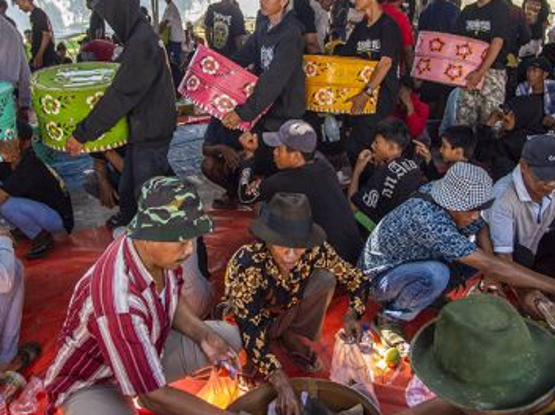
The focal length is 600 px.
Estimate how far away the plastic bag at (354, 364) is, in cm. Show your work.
Opposite edges: (339, 330), (379, 408)
True span: about 42.5 cm
Apparent span = sqrt((379 - 339)^2 + (408 - 330)^2) = 88 px
Depth = focal length * true span / apparent span = 600 * 42.5 / 88 = 289.8 cm
